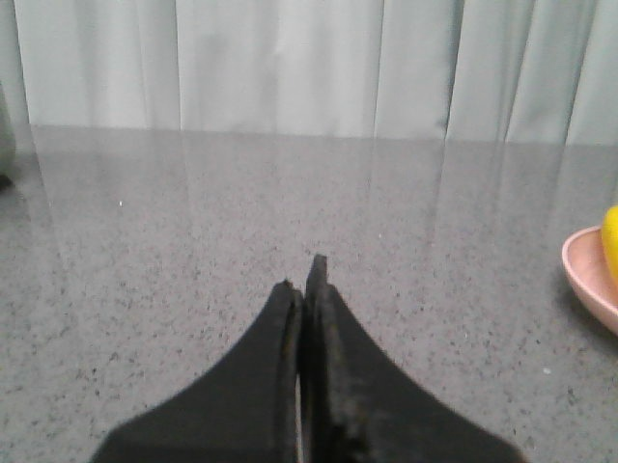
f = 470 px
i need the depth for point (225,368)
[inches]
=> About 3 in.
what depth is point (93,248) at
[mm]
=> About 379 mm.
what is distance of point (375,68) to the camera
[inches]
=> About 29 in.
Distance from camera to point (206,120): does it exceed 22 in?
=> Yep.
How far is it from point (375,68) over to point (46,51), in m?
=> About 0.52 m.
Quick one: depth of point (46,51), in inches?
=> About 30 in.
